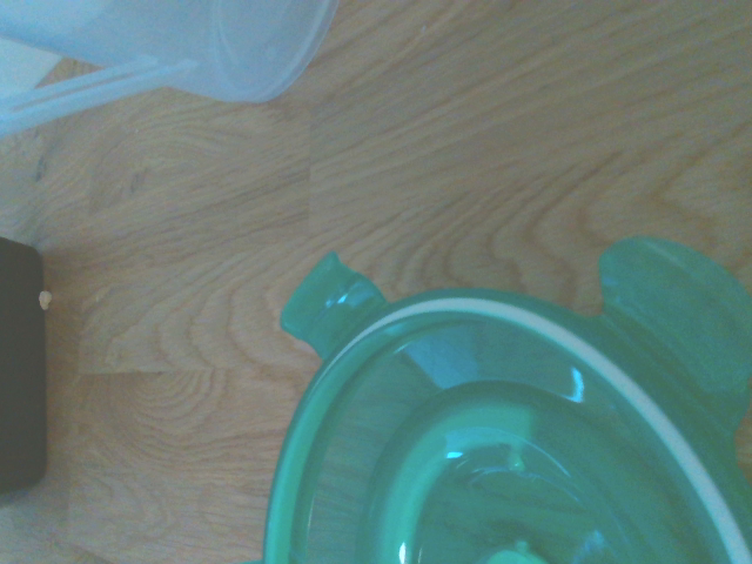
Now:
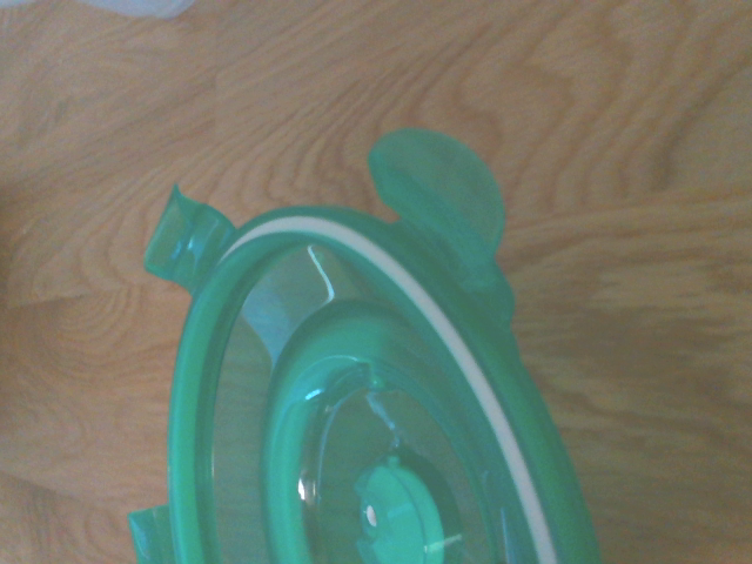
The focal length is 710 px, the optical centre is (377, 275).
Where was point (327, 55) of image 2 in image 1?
[432, 162]
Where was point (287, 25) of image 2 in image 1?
[387, 127]
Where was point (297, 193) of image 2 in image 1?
[400, 297]
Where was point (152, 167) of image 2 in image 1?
[237, 251]
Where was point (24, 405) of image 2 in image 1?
[97, 475]
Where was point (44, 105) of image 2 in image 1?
[119, 175]
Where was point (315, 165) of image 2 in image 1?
[420, 271]
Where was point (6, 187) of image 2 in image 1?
[78, 252]
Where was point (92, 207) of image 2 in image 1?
[172, 283]
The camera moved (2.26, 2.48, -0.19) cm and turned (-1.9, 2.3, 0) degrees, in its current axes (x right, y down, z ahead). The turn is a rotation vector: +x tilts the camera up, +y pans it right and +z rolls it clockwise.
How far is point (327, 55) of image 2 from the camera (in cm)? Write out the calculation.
In image 1: (432, 162)
Lens distortion: small
With the camera's turn undone = (432, 162) rotated by (1.9, -2.3, 0) degrees = (404, 138)
Disparity in y = 138 - 55 = 83 px
Pixels from centre = 138 - 275 = -137 px
Depth = (focal length * move down - pixels from centre * move ahead) / disparity = (710 * 2.48 - (-137) * (-0.19)) / 83 = (1760.8 - 26.03) / 83 = 1734.77 / 83 = 20.9 cm
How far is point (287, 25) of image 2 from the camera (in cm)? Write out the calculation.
In image 1: (387, 127)
Lens distortion: small
With the camera's turn undone = (387, 127) rotated by (1.9, -2.3, 0) degrees = (358, 102)
Disparity in y = 102 - 25 = 77 px
Pixels from centre = 102 - 275 = -173 px
Depth = (focal length * move down - pixels from centre * move ahead) / disparity = (710 * 2.48 - (-173) * (-0.19)) / 77 = (1760.8 - 32.87) / 77 = 1727.93 / 77 = 22.4 cm
